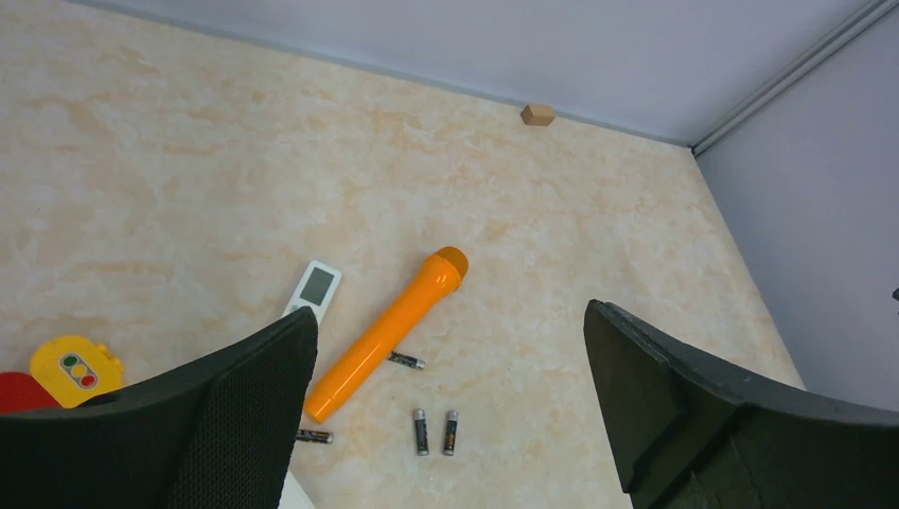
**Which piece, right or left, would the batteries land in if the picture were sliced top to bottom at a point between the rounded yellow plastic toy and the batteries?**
right

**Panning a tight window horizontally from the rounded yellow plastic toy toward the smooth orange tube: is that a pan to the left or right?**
right

